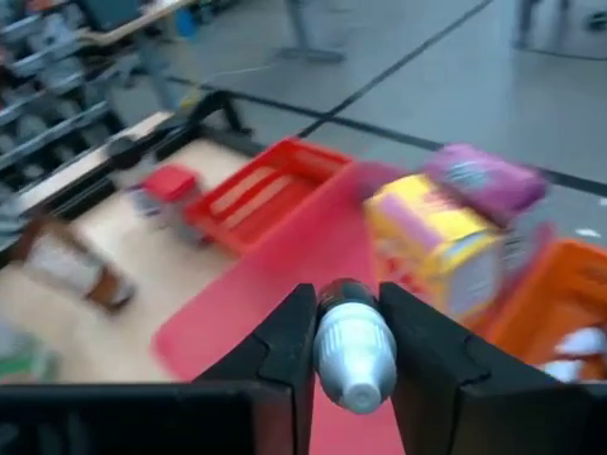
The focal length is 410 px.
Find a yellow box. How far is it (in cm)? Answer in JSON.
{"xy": [435, 242], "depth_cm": 21.6}
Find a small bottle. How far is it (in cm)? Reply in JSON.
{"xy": [51, 250], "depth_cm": 37.6}
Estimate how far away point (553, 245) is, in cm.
28.0
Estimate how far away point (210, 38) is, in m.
4.15
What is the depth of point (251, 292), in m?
0.36
